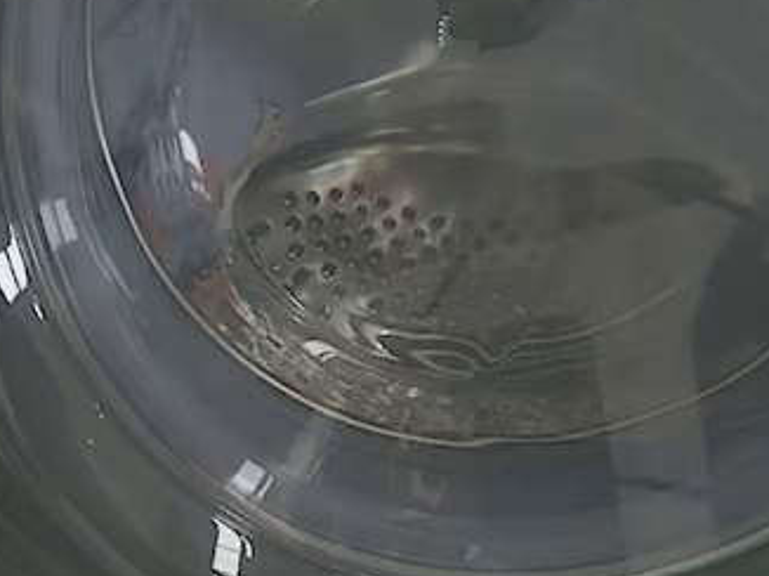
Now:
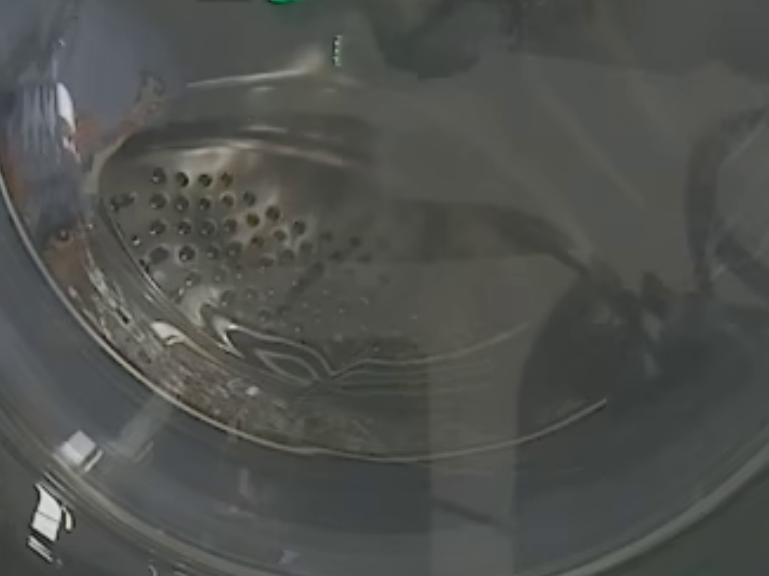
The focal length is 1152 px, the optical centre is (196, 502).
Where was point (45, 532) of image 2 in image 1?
[227, 565]
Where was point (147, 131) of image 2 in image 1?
[272, 157]
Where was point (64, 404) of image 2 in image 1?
[231, 438]
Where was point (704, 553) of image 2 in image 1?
out of view
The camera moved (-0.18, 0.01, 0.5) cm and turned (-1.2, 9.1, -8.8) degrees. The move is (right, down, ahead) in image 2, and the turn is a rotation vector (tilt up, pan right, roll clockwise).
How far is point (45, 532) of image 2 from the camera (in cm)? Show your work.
In image 1: (227, 565)
Lens distortion: small
Without the rotation = (227, 565) rotated by (1.2, -9.1, 8.8) degrees = (36, 531)
Parallax in x = 36 - 45 = -9 px, too small to triangulate
Estimated depth: about 37.2 cm
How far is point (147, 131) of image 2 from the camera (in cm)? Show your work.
In image 1: (272, 157)
Lens distortion: small
Without the rotation = (272, 157) rotated by (1.2, -9.1, 8.8) degrees = (143, 133)
Parallax in x = 143 - 147 = -4 px, too small to triangulate
Estimated depth: about 33.6 cm
